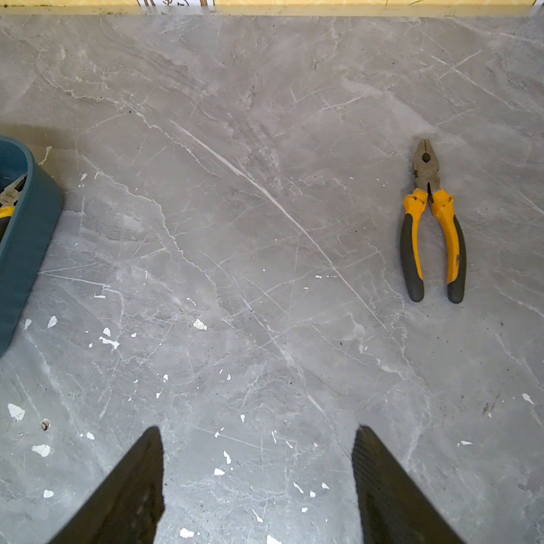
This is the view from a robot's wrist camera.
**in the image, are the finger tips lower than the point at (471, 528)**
No.

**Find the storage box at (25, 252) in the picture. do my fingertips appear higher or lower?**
Lower.

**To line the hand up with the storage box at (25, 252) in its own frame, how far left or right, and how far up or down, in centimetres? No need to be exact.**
Left 25 centimetres, down 6 centimetres.

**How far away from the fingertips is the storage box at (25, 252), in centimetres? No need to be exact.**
35 centimetres.

